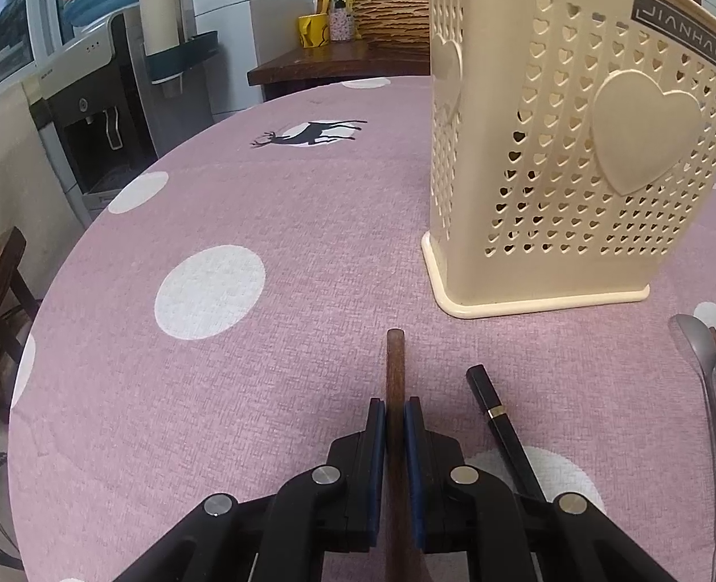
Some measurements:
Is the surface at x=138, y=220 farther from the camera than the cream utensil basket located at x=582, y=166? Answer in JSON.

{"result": true}

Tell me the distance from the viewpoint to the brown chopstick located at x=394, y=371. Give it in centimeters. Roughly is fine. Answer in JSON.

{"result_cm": 14}

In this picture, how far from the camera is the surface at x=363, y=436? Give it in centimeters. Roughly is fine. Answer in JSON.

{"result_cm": 9}

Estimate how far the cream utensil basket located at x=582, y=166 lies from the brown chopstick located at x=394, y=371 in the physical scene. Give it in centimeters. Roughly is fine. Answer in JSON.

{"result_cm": 11}

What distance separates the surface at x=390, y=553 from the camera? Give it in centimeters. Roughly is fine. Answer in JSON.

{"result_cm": 9}

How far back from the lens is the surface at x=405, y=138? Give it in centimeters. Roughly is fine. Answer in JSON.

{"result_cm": 29}

